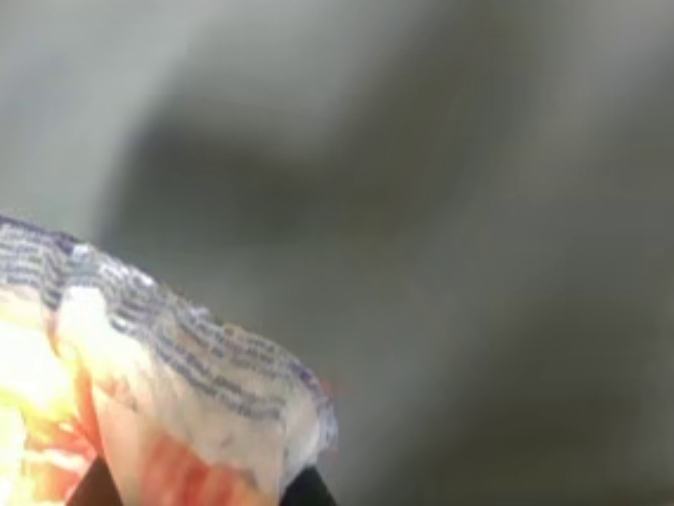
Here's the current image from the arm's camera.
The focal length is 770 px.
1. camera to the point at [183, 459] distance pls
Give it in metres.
0.075m.
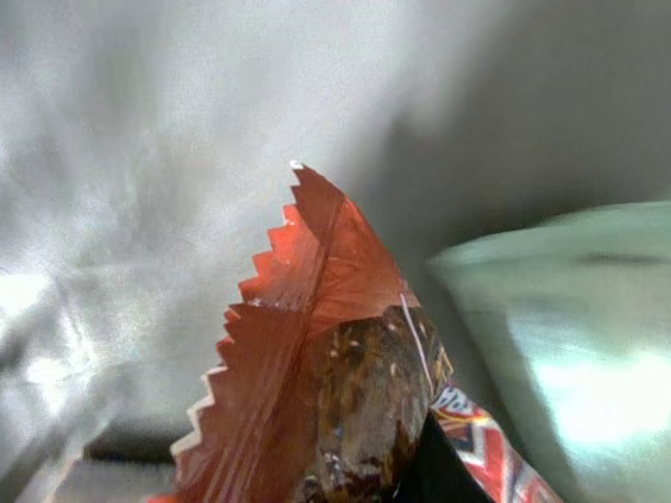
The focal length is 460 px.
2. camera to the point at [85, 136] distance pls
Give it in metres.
0.124m.
